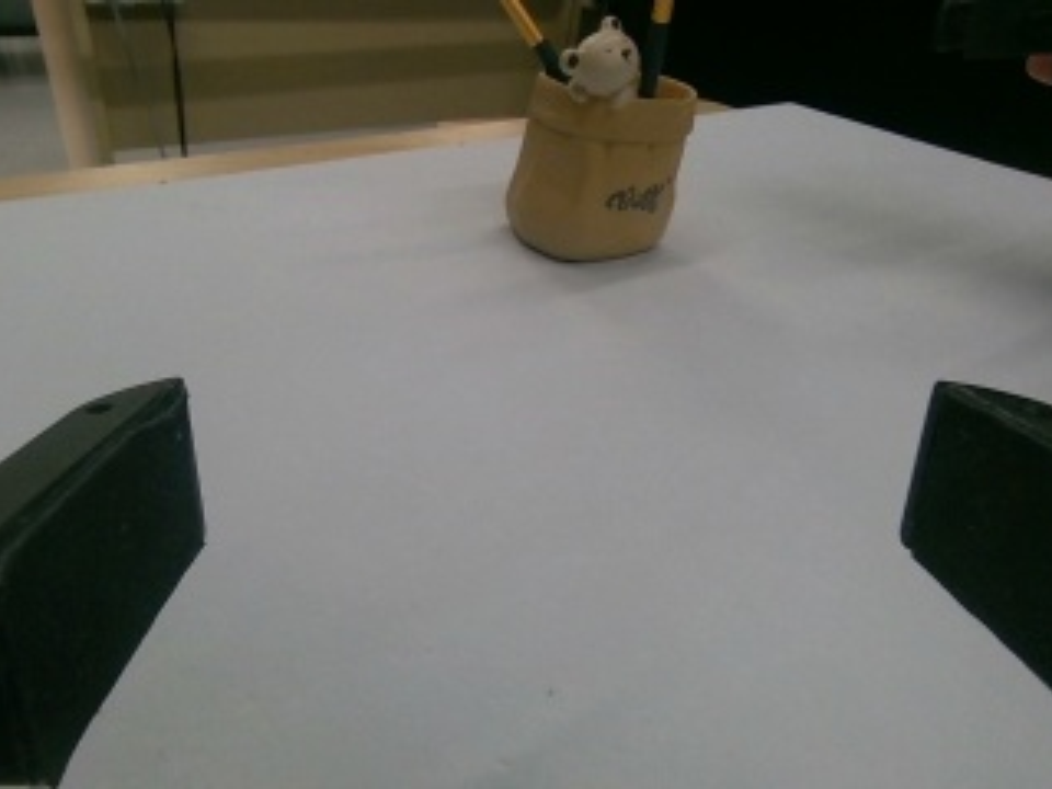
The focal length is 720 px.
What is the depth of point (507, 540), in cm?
19.8
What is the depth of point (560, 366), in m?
0.27
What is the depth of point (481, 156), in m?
0.48
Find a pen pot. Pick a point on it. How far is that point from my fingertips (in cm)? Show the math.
Where the fingertips would meet: pixel (539, 407), depth ≈ 11.2 cm
Pen pot: pixel (590, 192), depth ≈ 32.9 cm
Forward = object depth − fingertip depth = 32.9 − 11.2 = 21.7 cm
Right of the fingertips ≈ 4.3 cm
Down from the fingertips ≈ -9.5 cm
Distance = √(forward² + right² + down²) = √(21.7² + 4.3² + (-9.5)²) = 24.1 cm
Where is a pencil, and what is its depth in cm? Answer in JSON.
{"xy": [652, 57], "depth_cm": 30.3}
